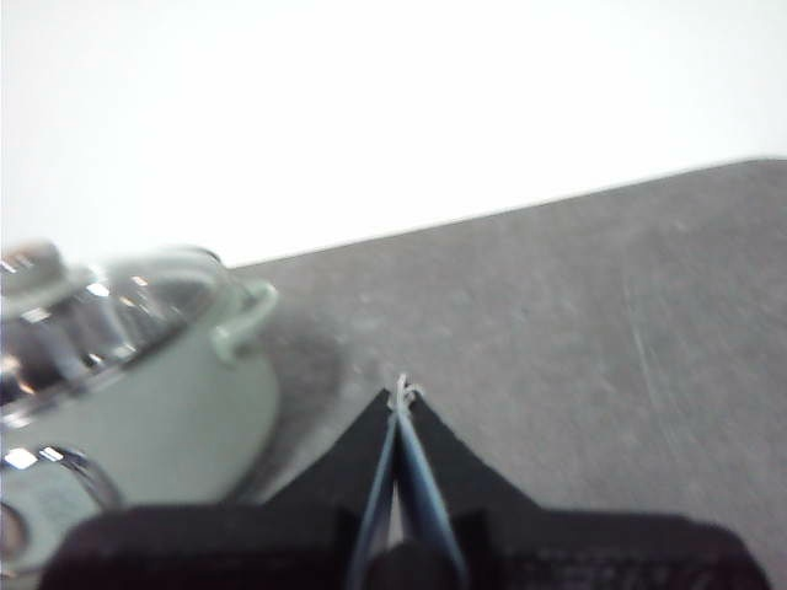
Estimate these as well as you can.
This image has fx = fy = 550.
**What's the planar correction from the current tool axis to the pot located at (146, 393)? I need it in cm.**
14.9 centimeters to the left / 10.0 centimeters down.

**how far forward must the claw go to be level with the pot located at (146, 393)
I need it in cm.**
Around 16.6 centimeters.

